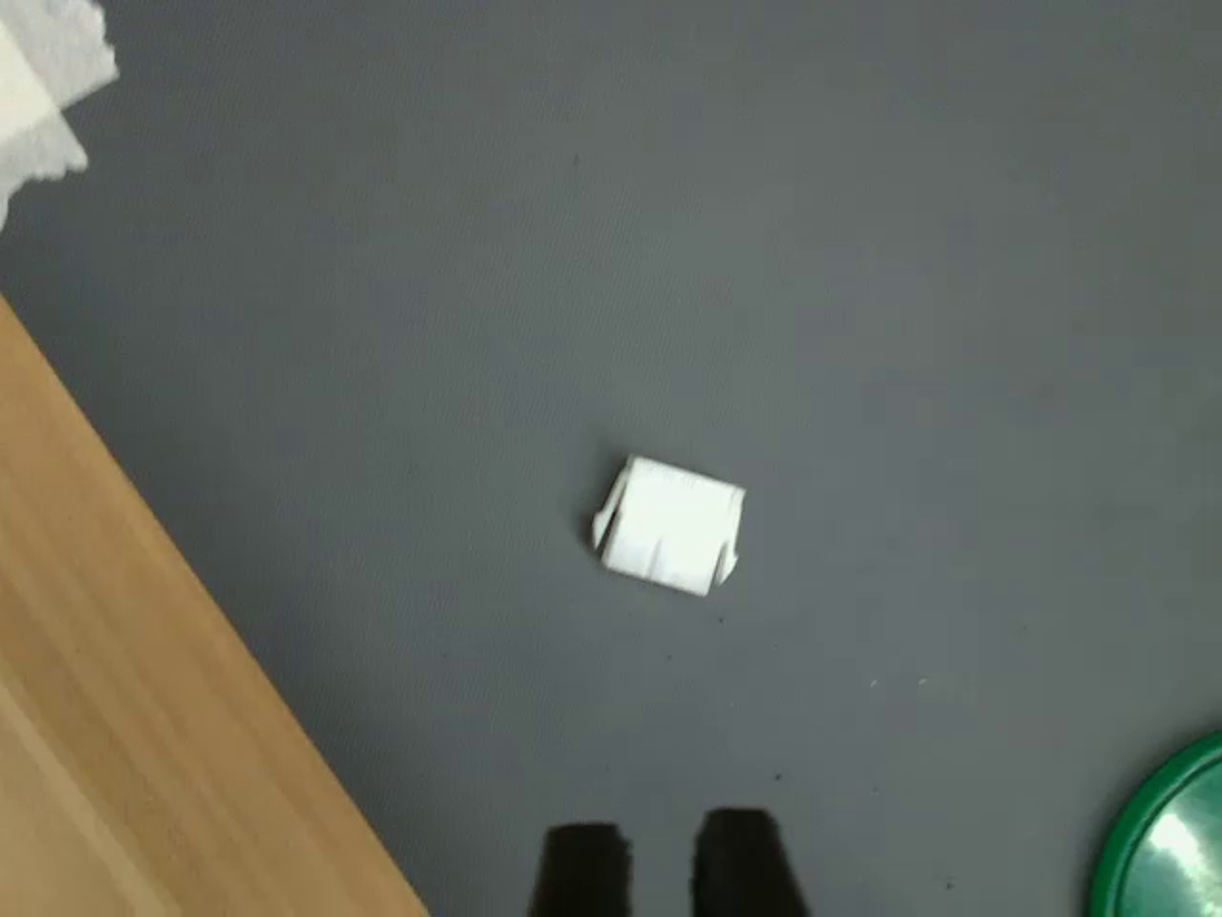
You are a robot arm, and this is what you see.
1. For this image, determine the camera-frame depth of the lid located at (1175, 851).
about 28cm
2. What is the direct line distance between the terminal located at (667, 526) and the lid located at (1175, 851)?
about 15cm
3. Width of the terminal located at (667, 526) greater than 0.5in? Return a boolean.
true
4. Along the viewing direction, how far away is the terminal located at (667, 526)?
about 25cm
